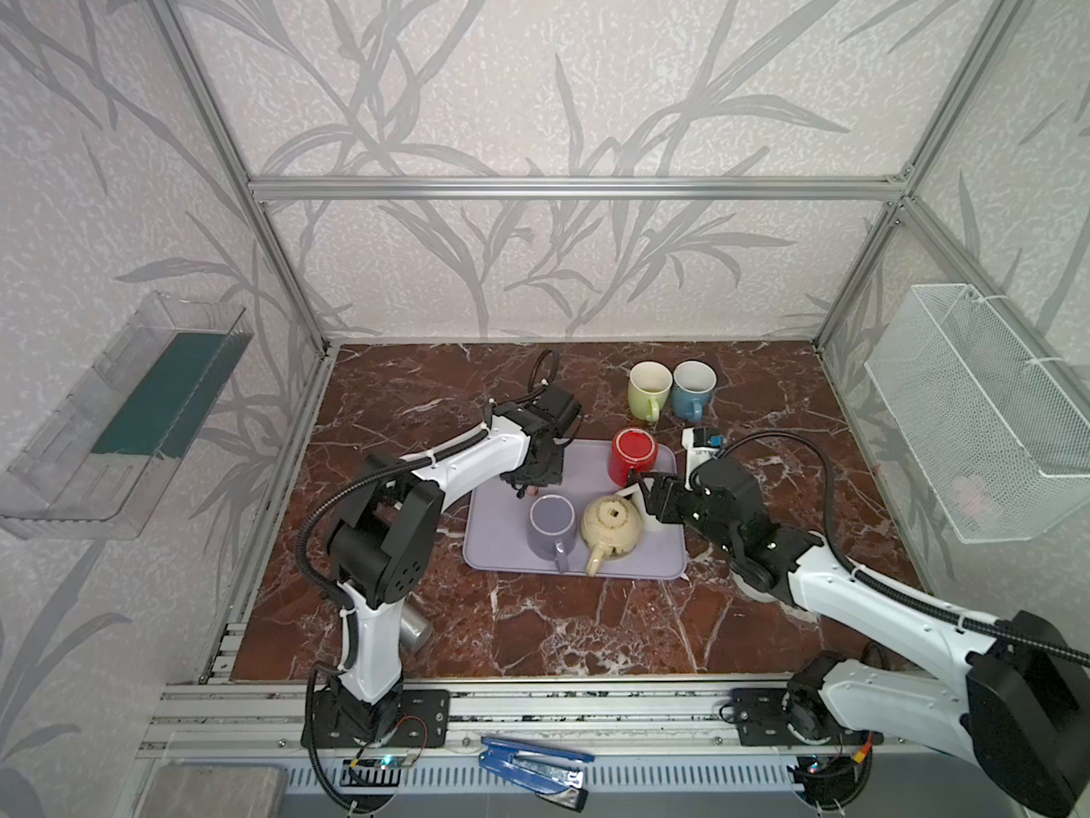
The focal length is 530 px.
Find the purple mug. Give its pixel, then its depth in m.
(552, 523), 0.859 m
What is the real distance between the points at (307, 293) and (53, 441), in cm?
61.6
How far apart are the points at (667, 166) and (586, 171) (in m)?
0.147
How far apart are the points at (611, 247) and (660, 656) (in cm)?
76.3
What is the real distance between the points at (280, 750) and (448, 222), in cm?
90.4
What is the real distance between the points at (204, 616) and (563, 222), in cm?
94.6
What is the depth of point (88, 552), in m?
0.659
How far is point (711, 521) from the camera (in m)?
0.696
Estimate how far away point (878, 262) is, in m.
1.078
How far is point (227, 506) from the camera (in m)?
0.940
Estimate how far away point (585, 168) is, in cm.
96.5
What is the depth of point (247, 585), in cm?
90.0
